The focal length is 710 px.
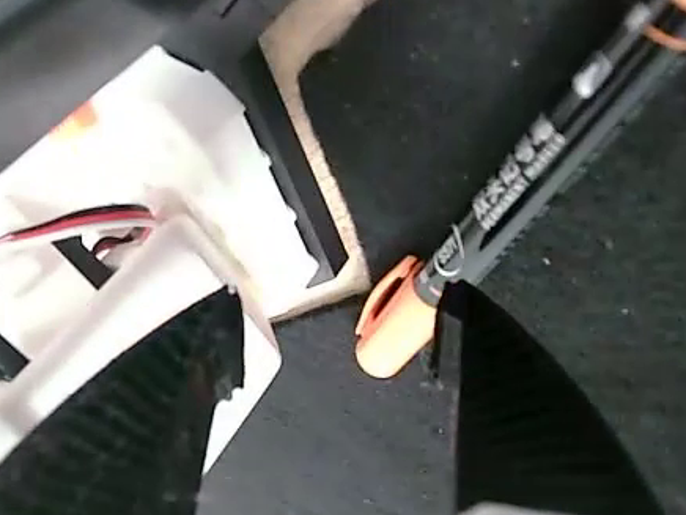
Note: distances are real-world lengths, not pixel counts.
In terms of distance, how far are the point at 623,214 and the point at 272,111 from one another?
0.230 ft

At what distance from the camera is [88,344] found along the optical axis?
15.4 centimetres

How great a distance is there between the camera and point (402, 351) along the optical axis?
0.18 metres

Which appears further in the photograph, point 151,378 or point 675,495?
point 675,495

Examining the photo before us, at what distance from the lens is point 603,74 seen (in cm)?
10.9

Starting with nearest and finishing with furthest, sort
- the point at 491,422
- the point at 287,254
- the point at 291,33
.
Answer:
1. the point at 491,422
2. the point at 291,33
3. the point at 287,254

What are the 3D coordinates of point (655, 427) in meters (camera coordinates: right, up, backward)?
(0.066, -0.036, -0.161)

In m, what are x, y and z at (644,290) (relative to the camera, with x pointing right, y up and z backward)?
(0.054, -0.006, -0.136)

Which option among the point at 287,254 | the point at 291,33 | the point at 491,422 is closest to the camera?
the point at 491,422

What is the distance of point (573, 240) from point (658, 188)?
0.02 meters

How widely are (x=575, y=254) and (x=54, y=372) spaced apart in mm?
109

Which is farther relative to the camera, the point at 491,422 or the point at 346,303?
the point at 346,303

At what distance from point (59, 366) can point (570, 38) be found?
0.12m

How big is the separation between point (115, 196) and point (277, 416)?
0.12m

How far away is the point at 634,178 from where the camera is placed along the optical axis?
0.12 m

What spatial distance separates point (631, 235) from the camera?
0.13 m

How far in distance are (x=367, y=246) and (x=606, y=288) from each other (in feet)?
0.17

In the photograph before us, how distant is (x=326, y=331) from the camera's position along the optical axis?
201mm

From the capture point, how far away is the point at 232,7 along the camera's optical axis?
0.427 ft

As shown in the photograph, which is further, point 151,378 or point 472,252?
point 472,252

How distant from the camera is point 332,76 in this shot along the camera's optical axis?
0.445ft

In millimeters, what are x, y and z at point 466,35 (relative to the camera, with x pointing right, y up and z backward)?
(20, 36, -116)

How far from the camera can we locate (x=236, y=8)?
130 mm
